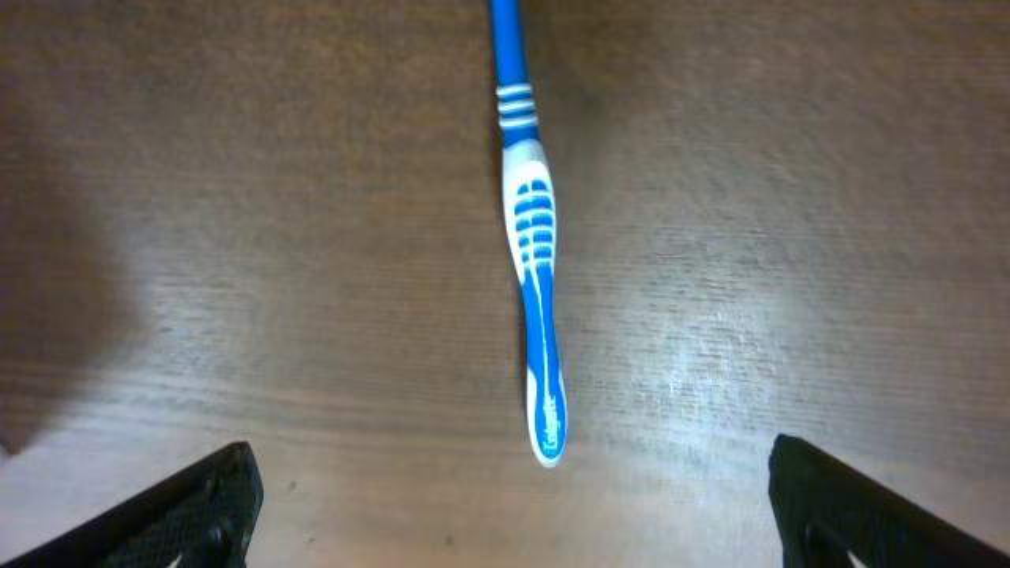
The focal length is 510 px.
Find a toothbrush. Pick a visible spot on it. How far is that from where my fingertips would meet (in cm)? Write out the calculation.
Where the fingertips would meet: at (499, 470), depth ≈ 9.5 cm
Toothbrush: at (527, 188), depth ≈ 12.7 cm
Forward = object depth - fingertip depth = 12.7 - 9.5 = 3.2 cm
Right of the fingertips ≈ 0.7 cm
Down from the fingertips ≈ -5.8 cm
Total distance = sqrt(forward^2 + right^2 + down^2) = sqrt(3.2^2 + 0.7^2 + (-5.8)^2) = 6.7 cm
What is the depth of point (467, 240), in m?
0.151
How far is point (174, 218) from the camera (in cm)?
15.5
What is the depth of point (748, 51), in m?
0.121
